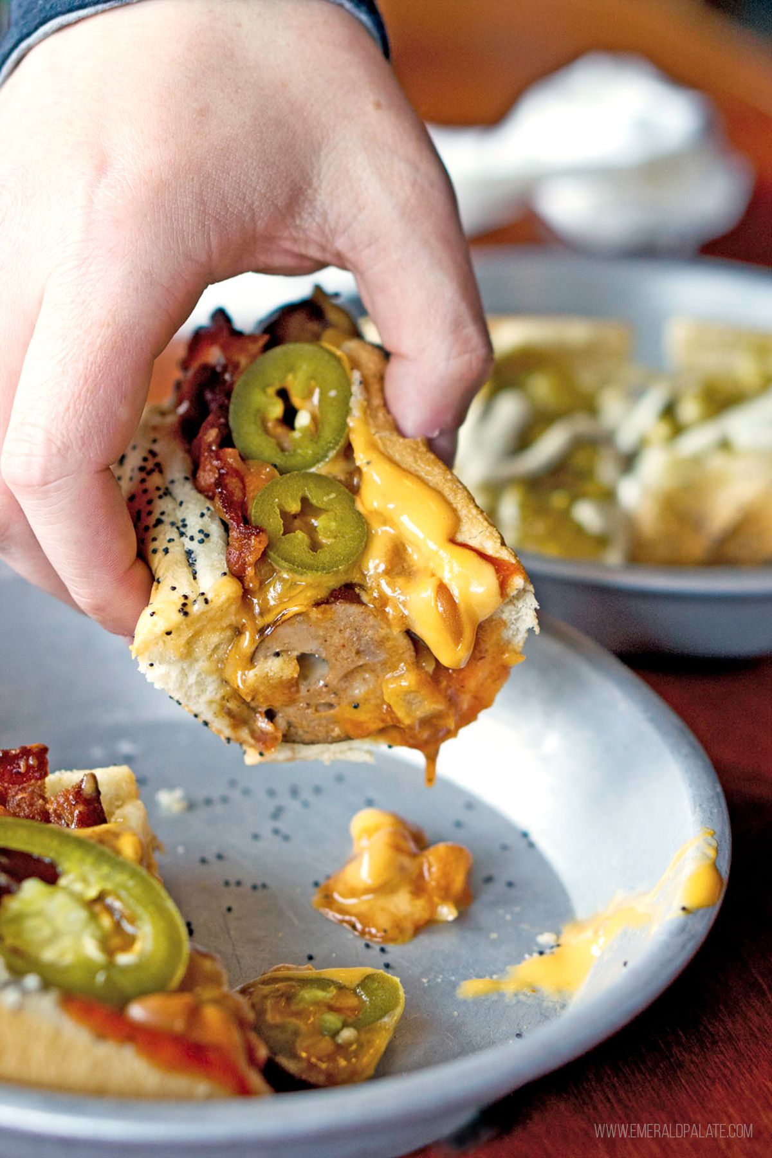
(1) What is the direct line distance between the spot at pixel (753, 796) and the blurred white napkin near (603, 161)? Give it in cm. Digits only.
Solution: 29.7
(2) What's the depth to the crispy bacon with char near (215, 437)? Give it in cm. Digits only.
Solution: 28.5
(3) Along the viewing direction, how far away is the poppy seed bun near (217, 596)? Give it in cm. Digits only.
Solution: 26.7
